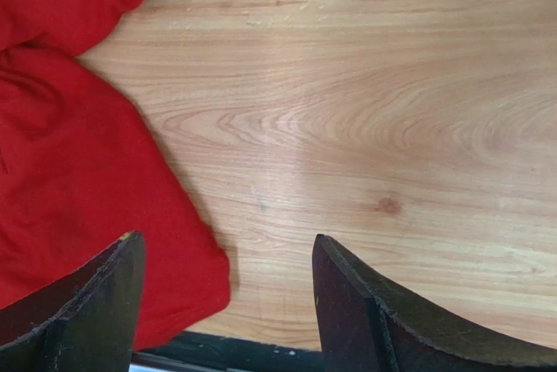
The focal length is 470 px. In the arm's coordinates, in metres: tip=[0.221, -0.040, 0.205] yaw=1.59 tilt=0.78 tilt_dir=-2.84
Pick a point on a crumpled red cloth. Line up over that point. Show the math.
Crumpled red cloth: at (1, 117)
Where the gripper would land: (303, 179)
Offset right in the picture ~ -0.220 m
Offset up in the picture ~ 0.040 m
Picture right, in the arm's axes = (cos(yaw), sin(yaw)) = (cos(1.59), sin(1.59)) = (-0.019, 1.000)
Picture up, in the arm's axes = (-sin(yaw), cos(yaw)) = (-1.000, -0.019)
Move = offset right * picture right + offset up * picture up = -0.220 * (-0.019, 1.000) + 0.040 * (-1.000, -0.019) = (-0.036, -0.221) m
Goal = tip + move = (0.221, -0.040) + (-0.036, -0.221) = (0.185, -0.261) m
Length of the move = sqrt((-0.036)**2 + (-0.221)**2) = 0.224 m
Lined up before moving (within 0.02 m)? 0.224 >= 0.02, so no
